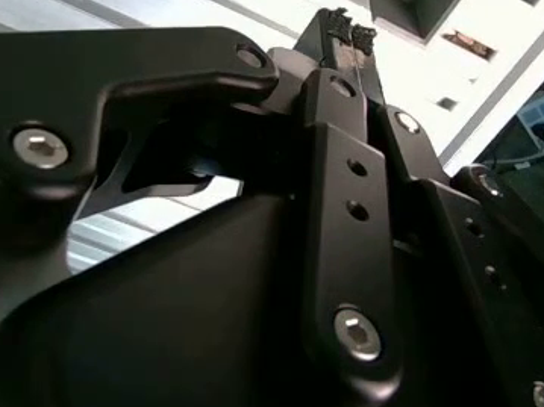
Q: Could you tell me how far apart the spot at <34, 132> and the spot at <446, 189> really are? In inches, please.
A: Approximately 2.8 inches
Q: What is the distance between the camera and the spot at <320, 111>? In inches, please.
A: Approximately 4.4 inches
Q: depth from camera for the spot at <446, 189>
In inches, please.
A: Approximately 4.4 inches
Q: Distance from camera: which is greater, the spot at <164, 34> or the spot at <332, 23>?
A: The spot at <332, 23>
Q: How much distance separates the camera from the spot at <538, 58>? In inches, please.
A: Approximately 13.5 inches
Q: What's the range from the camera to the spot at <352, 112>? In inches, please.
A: Approximately 4.8 inches
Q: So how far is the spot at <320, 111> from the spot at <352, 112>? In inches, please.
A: Approximately 0.4 inches
